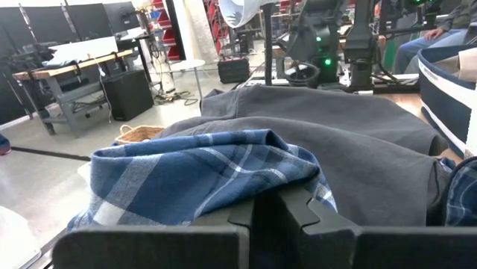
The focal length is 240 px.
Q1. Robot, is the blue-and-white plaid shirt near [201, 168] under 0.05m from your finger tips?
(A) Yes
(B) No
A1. A

